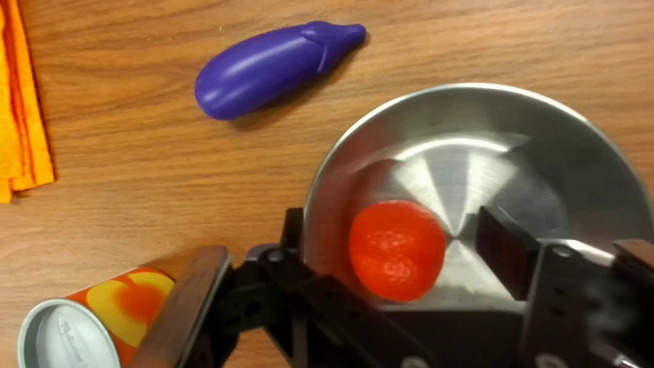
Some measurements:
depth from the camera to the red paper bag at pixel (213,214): Not in this picture.
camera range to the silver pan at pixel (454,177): 7.1 in.
